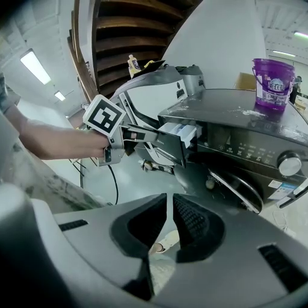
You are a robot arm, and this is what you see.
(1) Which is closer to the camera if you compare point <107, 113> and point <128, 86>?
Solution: Point <107, 113>.
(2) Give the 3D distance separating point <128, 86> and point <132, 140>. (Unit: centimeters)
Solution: Approx. 59.7 cm.
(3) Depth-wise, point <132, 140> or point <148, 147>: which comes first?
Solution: Point <132, 140>.
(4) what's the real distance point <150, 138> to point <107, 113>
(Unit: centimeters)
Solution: Approx. 13.4 cm.
